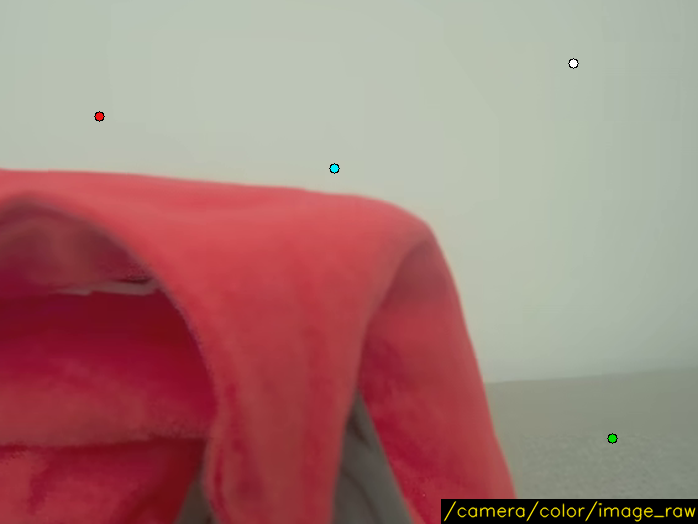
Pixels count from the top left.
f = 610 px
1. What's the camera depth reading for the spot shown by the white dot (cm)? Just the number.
65.7
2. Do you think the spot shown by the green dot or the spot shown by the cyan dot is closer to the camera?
spot shown by the green dot
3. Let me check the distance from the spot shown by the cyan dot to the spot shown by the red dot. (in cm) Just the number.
25.6
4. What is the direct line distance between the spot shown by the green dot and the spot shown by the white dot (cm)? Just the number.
37.3
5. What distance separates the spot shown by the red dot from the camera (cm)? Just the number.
63.1
